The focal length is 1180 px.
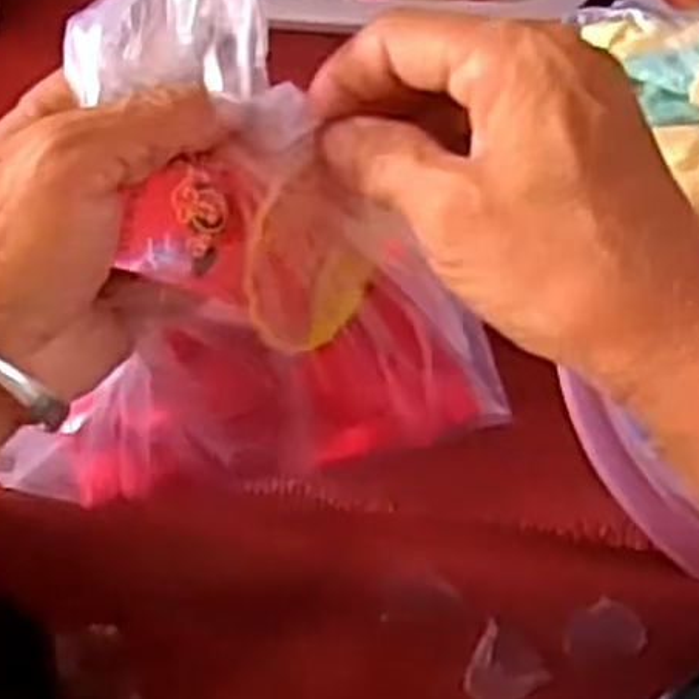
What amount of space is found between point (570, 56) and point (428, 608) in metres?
0.505

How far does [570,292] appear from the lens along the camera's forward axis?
26.7 cm

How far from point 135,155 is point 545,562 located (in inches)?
19.51

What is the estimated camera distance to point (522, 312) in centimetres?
27.3

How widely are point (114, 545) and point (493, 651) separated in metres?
0.234

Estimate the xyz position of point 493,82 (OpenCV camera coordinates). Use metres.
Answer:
(0.033, -0.063, 0.279)

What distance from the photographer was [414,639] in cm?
72.8

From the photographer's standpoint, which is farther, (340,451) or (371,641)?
(371,641)

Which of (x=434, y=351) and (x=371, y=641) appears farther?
(x=371, y=641)

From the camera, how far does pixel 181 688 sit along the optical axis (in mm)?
718

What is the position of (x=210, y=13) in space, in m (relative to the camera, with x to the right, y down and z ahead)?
(-0.036, -0.086, 0.297)

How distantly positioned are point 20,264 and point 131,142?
0.133 ft

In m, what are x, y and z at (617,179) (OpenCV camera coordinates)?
(0.059, -0.038, 0.268)

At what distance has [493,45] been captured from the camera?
0.278 meters

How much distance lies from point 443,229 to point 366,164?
37mm

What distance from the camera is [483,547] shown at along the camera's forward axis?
28.66 inches

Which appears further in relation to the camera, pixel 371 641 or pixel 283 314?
pixel 371 641

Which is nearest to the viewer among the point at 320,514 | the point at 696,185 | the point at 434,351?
the point at 434,351

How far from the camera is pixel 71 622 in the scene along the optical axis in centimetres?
71.9

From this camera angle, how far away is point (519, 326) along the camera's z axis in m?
0.275

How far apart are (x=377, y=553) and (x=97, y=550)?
170 mm

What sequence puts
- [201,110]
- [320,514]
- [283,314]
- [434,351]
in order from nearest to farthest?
1. [201,110]
2. [283,314]
3. [434,351]
4. [320,514]

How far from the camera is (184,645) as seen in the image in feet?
2.367
